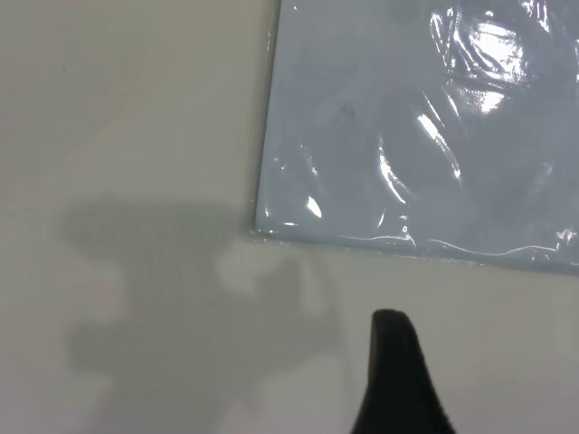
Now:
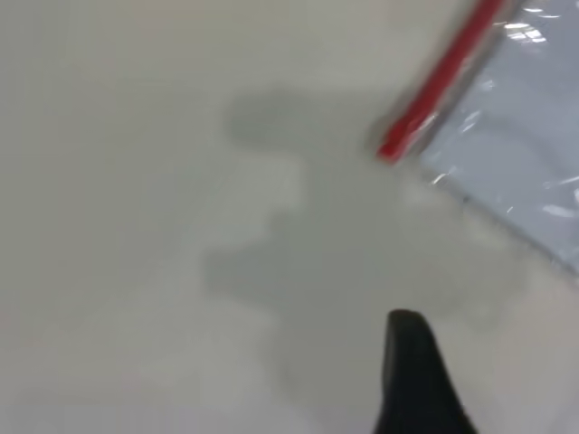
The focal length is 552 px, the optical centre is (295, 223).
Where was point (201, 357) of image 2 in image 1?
[82, 202]
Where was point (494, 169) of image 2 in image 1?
[367, 113]
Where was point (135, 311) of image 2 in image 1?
[31, 141]
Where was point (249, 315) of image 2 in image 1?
[140, 175]
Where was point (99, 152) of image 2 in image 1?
out of view
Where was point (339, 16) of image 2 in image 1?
out of view
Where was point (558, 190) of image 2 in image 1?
[407, 142]
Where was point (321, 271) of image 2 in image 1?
[215, 155]
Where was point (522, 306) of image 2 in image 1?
[364, 226]
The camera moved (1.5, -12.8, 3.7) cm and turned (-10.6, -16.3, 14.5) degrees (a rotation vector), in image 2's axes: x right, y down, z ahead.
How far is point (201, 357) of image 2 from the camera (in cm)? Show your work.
In image 1: (82, 202)
Lens distortion: small
Without the rotation = (82, 202) rotated by (10.6, 16.3, -14.5) degrees = (234, 136)
Parallax in y = 136 - 357 = -221 px
Pixels from centre = 136 - 223 = -87 px
Depth = (focal length * move down - pixels from centre * move ahead) / parallax = (552 * (-12.8) - (-87) * 3.7) / (-221) = (-7065.6 - (-321.9)) / (-221) = -6743.7 / (-221) = 30.5 cm
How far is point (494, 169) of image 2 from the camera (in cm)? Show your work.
In image 1: (367, 113)
Lens distortion: small
Without the rotation = (367, 113) rotated by (10.6, 16.3, -14.5) degrees = (497, -50)
Parallax in y = -50 - 169 = -219 px
Pixels from centre = -50 - 223 = -273 px
Depth = (focal length * move down - pixels from centre * move ahead) / parallax = (552 * (-12.8) - (-273) * 3.7) / (-219) = (-7065.6 - (-1010.1)) / (-219) = -6055.5 / (-219) = 27.7 cm
